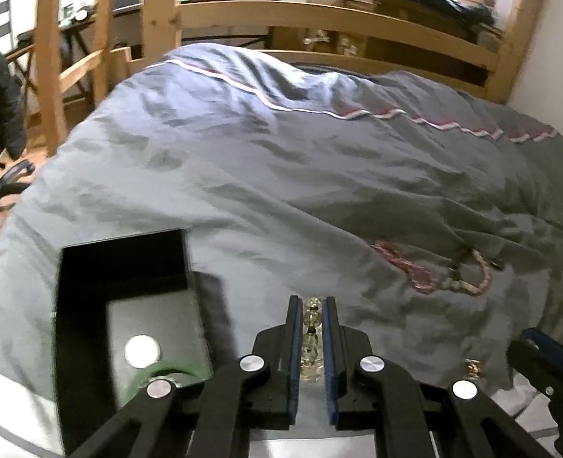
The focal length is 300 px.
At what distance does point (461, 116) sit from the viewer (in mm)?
514

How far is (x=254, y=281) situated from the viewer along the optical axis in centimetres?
27.4

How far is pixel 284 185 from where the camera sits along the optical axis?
13.75 inches

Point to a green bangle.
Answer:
(161, 370)

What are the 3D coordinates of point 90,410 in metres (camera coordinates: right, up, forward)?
(-0.155, -0.138, 0.164)

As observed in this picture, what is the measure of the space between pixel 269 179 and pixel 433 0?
0.809 meters

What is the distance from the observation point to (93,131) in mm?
315

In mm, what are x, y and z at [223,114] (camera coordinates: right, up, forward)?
(-92, 174, 425)

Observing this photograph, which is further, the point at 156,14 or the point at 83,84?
the point at 83,84

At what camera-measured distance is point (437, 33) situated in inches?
25.22

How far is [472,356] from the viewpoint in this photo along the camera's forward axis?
0.759ft

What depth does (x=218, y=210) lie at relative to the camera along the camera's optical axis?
30.9 centimetres

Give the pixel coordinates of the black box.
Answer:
[124,302]

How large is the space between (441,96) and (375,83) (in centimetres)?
15.5

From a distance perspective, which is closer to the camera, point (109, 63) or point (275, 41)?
point (109, 63)

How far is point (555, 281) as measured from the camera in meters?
0.285

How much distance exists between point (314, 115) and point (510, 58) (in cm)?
83.6

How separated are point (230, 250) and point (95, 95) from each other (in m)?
0.702

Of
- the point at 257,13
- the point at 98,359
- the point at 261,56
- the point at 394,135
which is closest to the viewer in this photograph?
the point at 98,359
